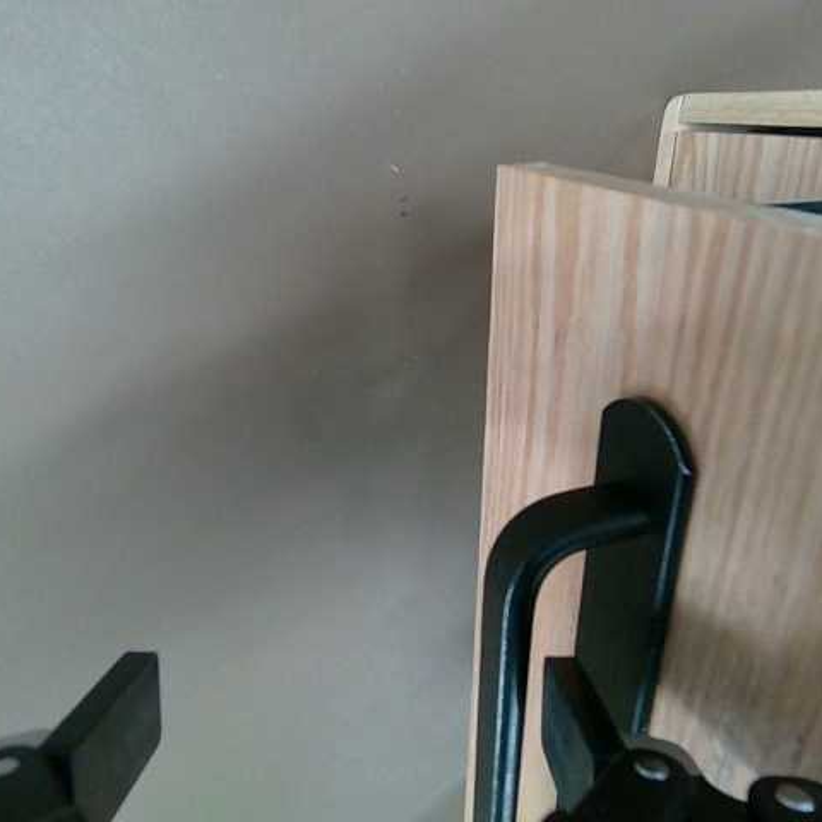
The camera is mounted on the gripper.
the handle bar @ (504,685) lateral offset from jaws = right by 36 mm
